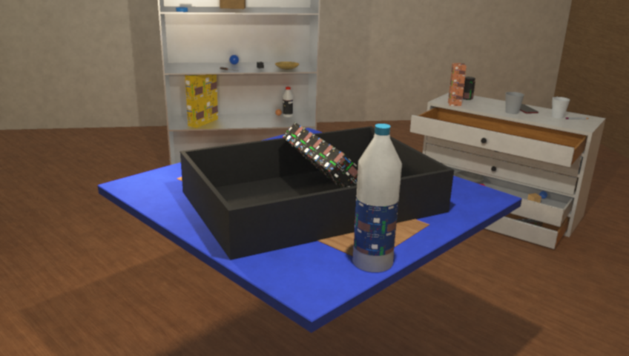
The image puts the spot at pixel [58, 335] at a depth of 2.06 m.
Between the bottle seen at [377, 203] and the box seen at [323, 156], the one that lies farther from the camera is the box.
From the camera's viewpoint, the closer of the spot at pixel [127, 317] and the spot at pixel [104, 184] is the spot at pixel [104, 184].
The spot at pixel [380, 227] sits 1.19 m from the camera.
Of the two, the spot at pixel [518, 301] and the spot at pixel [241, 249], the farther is the spot at pixel [518, 301].
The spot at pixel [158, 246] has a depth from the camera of 2.66 m.
